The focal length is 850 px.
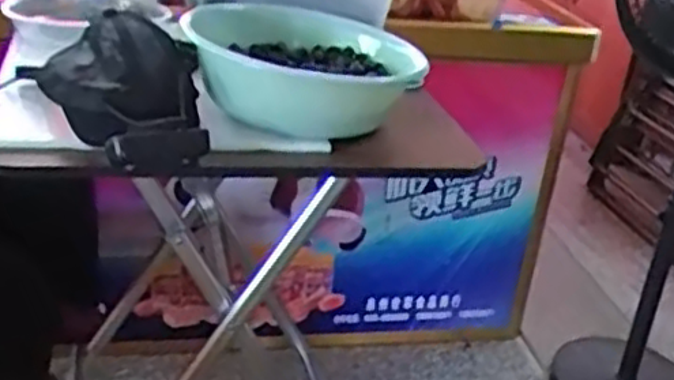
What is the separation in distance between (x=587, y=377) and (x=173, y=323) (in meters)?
0.844

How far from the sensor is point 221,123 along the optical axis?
3.440ft

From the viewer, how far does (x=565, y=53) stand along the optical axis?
1635mm

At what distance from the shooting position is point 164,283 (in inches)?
64.21

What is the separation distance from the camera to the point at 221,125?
3.444 ft

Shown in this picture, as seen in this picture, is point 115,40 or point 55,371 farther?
point 55,371

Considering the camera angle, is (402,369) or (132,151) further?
(402,369)

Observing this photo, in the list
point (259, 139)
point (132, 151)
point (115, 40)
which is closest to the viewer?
point (132, 151)

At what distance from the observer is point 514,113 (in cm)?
167.6

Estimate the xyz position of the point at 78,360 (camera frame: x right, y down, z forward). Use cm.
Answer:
(-48.7, 32.1, 161.9)

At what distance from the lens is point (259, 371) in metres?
1.682

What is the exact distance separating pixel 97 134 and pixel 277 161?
0.718 ft

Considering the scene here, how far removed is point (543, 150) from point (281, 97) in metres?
0.861

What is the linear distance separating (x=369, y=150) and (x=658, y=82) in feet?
5.469

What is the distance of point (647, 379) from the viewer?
5.683ft

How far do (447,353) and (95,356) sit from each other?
2.346ft

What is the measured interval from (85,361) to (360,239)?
577 mm

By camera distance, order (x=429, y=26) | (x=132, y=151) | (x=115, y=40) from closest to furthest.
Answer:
(x=132, y=151) → (x=115, y=40) → (x=429, y=26)

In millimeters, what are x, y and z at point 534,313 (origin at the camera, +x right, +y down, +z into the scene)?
(451, 283, 1941)

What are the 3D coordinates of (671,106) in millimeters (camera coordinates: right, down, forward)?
(940, -233, 2376)

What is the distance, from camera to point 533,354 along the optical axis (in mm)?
1893

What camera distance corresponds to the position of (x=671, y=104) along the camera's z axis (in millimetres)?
2359

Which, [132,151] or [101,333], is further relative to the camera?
[101,333]
